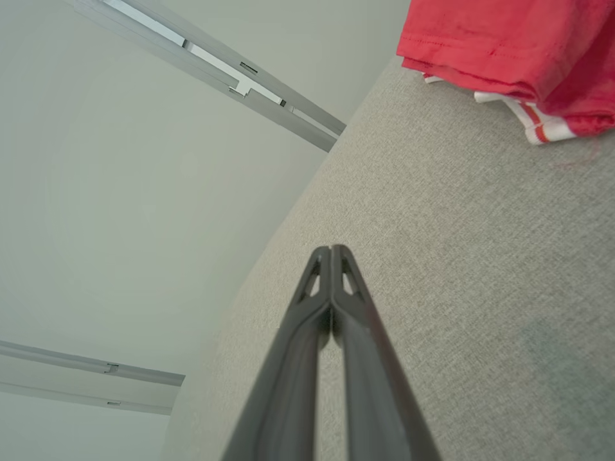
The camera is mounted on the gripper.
What's the camera depth reading for the point at <24, 124>? The camera is 63.1 centimetres from the point at <24, 124>.
Depth of the point at <603, 282> from the viewer? Depth: 11.7 centimetres.
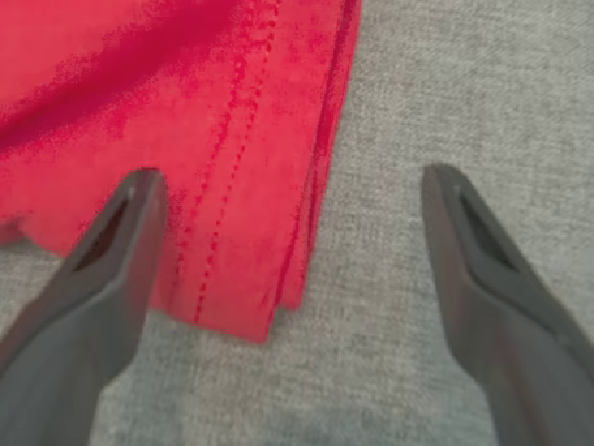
What's the camera depth reading for the point at <563, 417>? The camera is 7.1 centimetres from the point at <563, 417>.
Depth of the point at <220, 241> from the viewer? Depth: 11.8 centimetres.
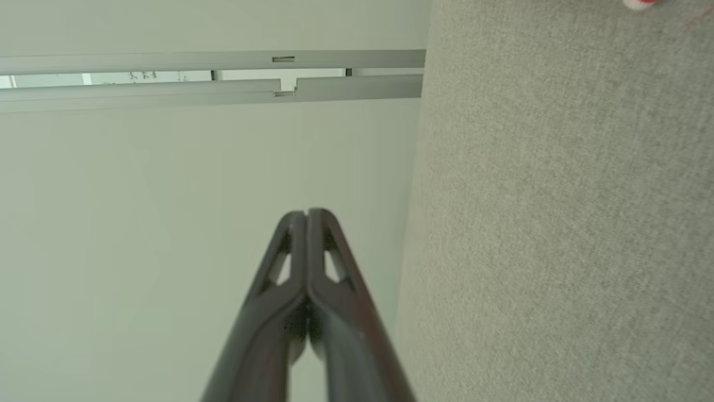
What's the camera depth reading for the point at <446, 195>? The camera is 36.1 centimetres from the point at <446, 195>.
Depth of the point at <118, 390> from the viewer? Depth: 93.5 centimetres.
